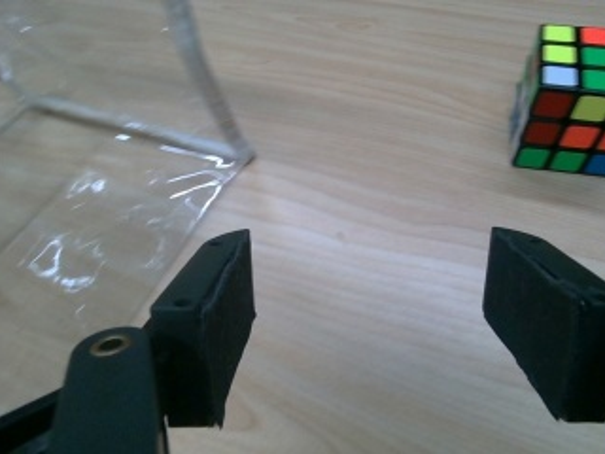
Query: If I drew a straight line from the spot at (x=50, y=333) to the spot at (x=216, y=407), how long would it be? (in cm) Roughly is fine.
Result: About 19 cm.
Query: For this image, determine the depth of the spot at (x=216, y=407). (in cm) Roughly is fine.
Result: About 7 cm.
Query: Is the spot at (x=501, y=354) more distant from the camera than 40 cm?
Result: No
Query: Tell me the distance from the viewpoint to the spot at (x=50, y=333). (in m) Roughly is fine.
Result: 0.22 m from the camera.
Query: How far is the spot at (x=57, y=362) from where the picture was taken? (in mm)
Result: Roughly 212 mm from the viewpoint.
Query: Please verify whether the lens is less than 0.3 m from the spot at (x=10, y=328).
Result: Yes
